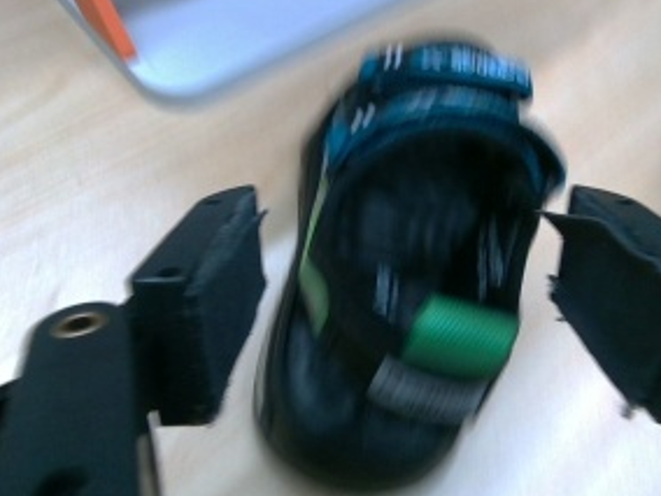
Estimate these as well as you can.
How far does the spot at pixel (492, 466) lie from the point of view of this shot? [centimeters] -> 17.3 cm
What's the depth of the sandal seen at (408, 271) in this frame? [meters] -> 0.146 m
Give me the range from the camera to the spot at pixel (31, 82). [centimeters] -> 23.9 cm
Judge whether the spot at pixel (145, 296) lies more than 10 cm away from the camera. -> no
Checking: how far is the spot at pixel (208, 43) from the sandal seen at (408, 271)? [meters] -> 0.169 m
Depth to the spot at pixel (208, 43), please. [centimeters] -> 24.8 cm
